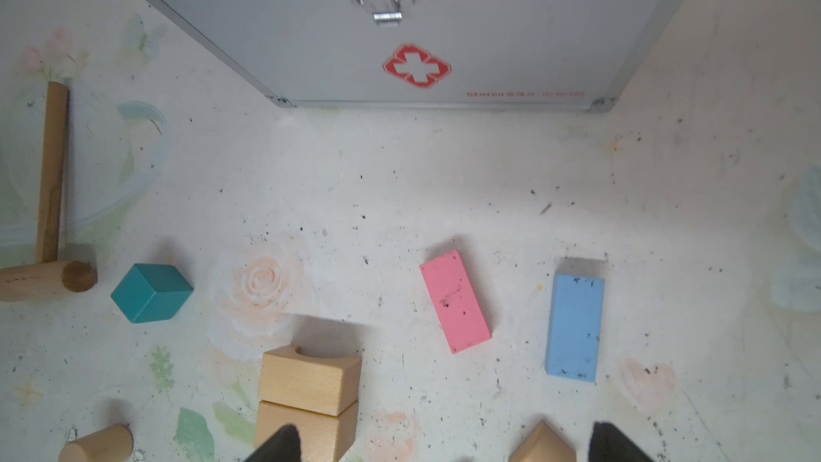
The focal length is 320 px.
Query: Moving from the teal cube seen at <153, 291> to the pink block seen at <462, 321>, does the horizontal pixel coordinate increase?
Result: yes
Query: Suppose another picture is butted against this photo's left edge. Is the teal cube seen at <153, 291> nearer that shared border than the opposite edge?
Result: yes
